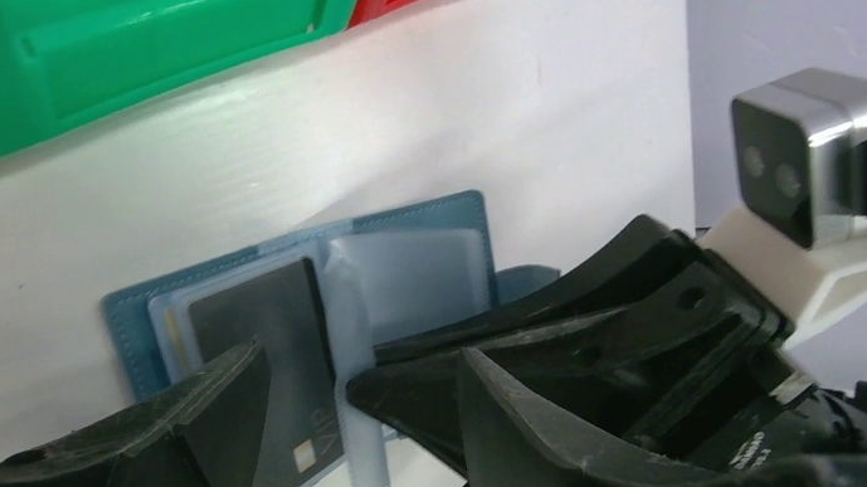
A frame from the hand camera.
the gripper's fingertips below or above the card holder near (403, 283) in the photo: below
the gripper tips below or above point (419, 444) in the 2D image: above
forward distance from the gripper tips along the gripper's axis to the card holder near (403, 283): 6 cm
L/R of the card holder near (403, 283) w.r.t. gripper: right
